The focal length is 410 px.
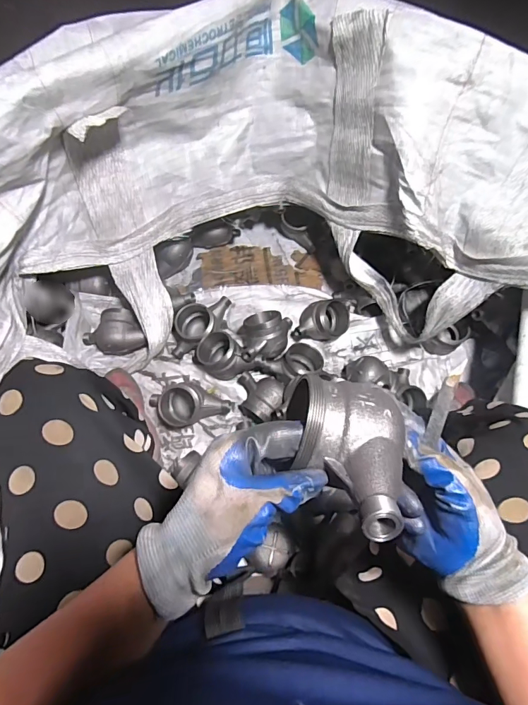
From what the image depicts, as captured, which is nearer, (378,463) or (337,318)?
(378,463)

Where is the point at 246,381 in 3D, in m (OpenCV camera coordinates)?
(-0.034, 0.057, 0.820)

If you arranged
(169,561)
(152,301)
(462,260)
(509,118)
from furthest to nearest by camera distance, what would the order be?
(152,301)
(462,260)
(509,118)
(169,561)

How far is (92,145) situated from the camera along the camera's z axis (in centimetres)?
73.5

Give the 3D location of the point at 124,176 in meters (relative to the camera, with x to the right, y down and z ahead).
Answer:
(-0.263, -0.332, 0.777)

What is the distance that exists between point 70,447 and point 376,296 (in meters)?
0.682

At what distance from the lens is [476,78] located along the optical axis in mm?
632

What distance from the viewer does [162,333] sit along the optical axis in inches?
33.16

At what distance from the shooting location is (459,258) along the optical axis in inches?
29.39

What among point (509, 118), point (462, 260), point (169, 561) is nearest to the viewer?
point (169, 561)

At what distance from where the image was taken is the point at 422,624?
38.1cm

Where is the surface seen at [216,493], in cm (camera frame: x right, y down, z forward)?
(-3.0, 9.0, 26.2)

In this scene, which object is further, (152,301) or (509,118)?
(152,301)

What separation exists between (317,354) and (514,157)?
0.472 metres

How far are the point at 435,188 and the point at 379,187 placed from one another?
100 mm

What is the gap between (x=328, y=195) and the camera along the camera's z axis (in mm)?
831

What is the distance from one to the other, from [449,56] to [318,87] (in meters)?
0.223

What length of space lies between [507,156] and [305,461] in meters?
0.671

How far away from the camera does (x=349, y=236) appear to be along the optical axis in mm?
815

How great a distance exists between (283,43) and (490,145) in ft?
1.325

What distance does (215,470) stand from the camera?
271 millimetres

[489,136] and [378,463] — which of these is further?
[489,136]

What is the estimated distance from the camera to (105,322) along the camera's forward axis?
0.868m
